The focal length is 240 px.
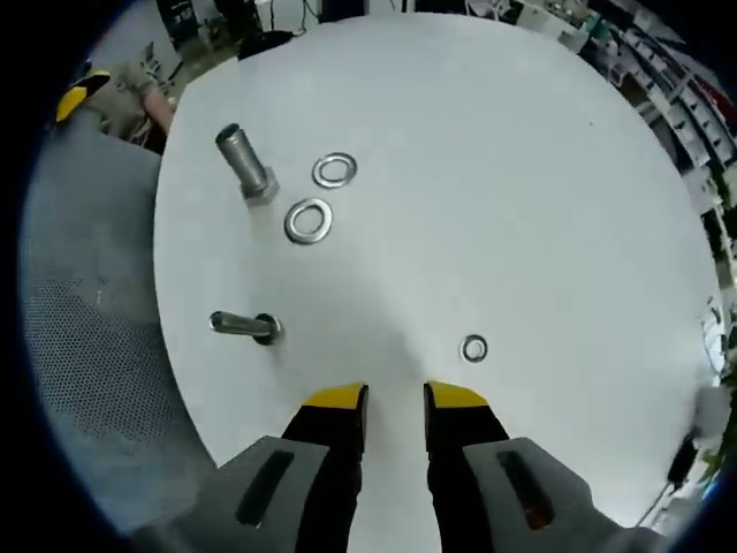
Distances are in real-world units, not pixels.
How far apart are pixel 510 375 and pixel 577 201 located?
188 millimetres

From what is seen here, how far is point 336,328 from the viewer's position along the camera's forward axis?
14.8cm

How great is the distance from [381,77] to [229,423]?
0.370 m

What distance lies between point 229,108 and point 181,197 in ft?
0.459

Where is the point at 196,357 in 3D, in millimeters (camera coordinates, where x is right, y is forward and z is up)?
(-142, 136, -61)

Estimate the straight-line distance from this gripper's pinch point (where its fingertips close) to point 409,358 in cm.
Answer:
1.8

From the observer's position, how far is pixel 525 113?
0.705 feet

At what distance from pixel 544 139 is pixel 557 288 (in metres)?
0.179

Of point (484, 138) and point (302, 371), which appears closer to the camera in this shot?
point (302, 371)

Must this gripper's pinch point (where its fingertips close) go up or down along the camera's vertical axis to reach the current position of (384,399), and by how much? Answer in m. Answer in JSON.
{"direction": "down", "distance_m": 0.020}

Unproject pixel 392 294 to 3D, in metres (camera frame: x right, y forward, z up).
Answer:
(0.005, 0.154, -0.011)

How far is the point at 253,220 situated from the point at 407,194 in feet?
0.391

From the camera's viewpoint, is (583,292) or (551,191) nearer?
(583,292)

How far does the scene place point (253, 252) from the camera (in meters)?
0.159

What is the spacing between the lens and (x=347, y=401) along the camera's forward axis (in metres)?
0.089

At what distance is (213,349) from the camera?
0.139 metres

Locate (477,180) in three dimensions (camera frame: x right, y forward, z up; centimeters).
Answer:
(7.7, 18.0, 8.0)

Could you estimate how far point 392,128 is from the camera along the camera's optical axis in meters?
0.192

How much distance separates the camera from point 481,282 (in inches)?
6.23

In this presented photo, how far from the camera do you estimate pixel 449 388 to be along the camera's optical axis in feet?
0.326

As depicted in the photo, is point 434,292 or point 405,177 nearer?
point 434,292

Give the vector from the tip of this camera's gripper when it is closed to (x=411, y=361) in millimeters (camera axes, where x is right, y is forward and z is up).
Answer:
(6, 16, 3)

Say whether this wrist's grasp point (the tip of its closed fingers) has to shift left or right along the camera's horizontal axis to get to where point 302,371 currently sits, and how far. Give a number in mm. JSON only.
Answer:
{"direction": "left", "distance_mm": 63}

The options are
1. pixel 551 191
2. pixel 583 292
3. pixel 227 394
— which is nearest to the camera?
pixel 227 394

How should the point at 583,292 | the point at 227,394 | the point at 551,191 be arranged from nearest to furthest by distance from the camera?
the point at 227,394
the point at 583,292
the point at 551,191

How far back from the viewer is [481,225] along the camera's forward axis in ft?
0.556

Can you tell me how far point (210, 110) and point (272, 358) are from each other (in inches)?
13.42
